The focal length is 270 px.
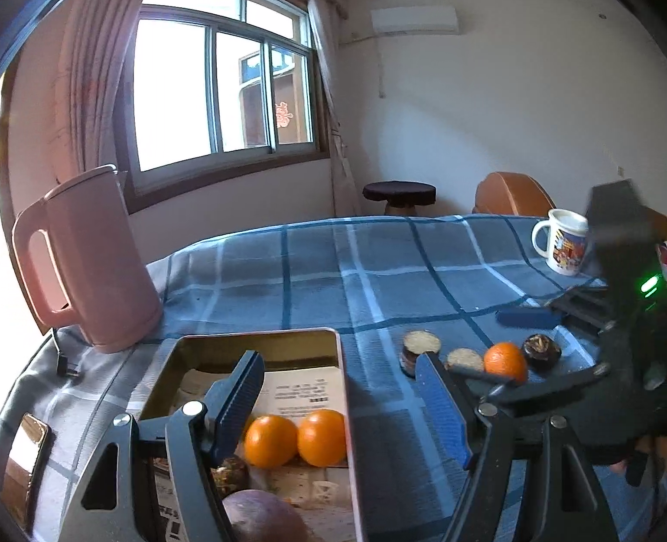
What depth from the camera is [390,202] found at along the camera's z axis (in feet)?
6.921

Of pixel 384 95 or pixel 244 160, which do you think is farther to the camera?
pixel 384 95

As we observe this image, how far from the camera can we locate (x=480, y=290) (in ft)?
1.063

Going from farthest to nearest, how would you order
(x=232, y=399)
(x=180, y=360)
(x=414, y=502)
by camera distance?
(x=180, y=360) > (x=414, y=502) > (x=232, y=399)

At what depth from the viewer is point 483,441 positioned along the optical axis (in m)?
0.058

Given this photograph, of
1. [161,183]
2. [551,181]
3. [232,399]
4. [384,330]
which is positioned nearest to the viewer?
[232,399]

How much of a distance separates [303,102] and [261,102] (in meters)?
0.591

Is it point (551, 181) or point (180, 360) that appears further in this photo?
point (551, 181)

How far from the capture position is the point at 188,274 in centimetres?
37.7

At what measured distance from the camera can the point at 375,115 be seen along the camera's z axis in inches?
88.68

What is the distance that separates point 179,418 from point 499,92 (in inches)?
108.62

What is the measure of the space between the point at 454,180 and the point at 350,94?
132.0 cm

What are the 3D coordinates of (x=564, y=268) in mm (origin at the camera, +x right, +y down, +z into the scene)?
(407, -12, 339)

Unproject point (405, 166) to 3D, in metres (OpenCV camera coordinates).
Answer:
(0.695, -1.019, 2.385)

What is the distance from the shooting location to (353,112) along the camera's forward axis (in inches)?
91.08

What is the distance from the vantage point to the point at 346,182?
7.895ft

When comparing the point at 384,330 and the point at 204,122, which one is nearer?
the point at 384,330

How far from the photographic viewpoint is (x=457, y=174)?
2199 millimetres

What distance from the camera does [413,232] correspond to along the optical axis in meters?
0.417

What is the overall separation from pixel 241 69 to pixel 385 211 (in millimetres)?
1599

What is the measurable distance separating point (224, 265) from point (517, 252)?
0.497m

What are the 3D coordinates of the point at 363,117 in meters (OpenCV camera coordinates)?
(0.286, -1.519, 2.304)

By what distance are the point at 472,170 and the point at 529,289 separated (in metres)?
2.282
